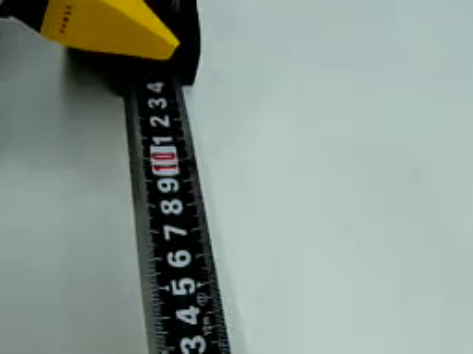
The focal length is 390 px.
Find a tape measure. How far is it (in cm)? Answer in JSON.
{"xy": [186, 310], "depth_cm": 11.7}
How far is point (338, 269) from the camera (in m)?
0.145
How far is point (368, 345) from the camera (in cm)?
13.4
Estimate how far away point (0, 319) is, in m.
0.138
